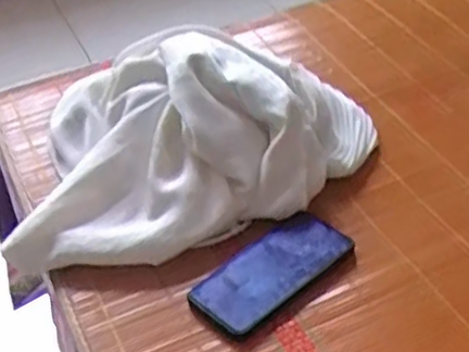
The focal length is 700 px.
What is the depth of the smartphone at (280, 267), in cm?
67.7
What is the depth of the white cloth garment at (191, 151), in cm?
75.3
